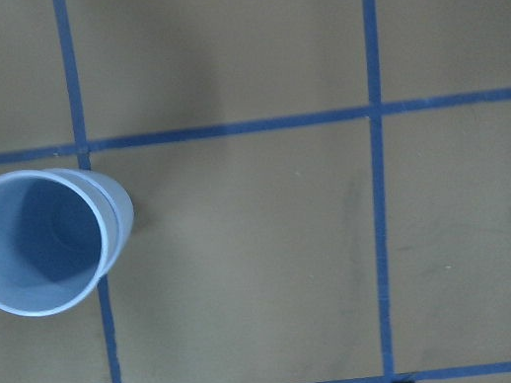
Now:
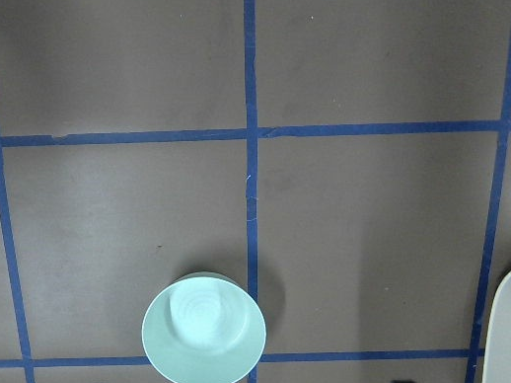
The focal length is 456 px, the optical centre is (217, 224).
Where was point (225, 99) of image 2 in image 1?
[359, 349]
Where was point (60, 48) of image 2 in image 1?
[187, 314]
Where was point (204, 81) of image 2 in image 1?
[337, 334]
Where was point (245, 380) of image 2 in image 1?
out of view
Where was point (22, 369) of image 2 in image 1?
out of view
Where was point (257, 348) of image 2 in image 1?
out of view
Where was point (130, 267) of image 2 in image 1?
out of view
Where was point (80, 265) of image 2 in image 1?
out of view
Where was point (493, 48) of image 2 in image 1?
out of view
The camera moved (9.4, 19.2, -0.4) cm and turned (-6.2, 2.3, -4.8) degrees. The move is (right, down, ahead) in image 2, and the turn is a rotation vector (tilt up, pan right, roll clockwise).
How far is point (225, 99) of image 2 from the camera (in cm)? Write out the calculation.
In image 1: (359, 349)
Lens distortion: small
Corrected for the turn = (359, 349) rotated by (6.2, -2.3, 4.8) degrees = (327, 306)
Parallax in y = 306 − 99 = 207 px
Pixels from centre = 306 − 224 = 82 px
Depth = (focal length × move down − pixels from centre × move ahead) / parallax = (456 × 19.2 − 82 × (-0.4)) / 207 = (8755.2 − (-32.8)) / 207 = 8788 / 207 = 42.5 cm
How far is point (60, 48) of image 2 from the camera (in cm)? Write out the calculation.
In image 1: (187, 314)
Lens distortion: small
Corrected for the turn = (187, 314) rotated by (6.2, -2.3, 4.8) degrees = (164, 260)
Parallax in y = 260 − 48 = 212 px
Pixels from centre = 260 − 224 = 36 px
Depth = (focal length × move down − pixels from centre × move ahead) / parallax = (456 × 19.2 − 36 × (-0.4)) / 212 = (8755.2 − (-14.4)) / 212 = 8769.6 / 212 = 41.4 cm
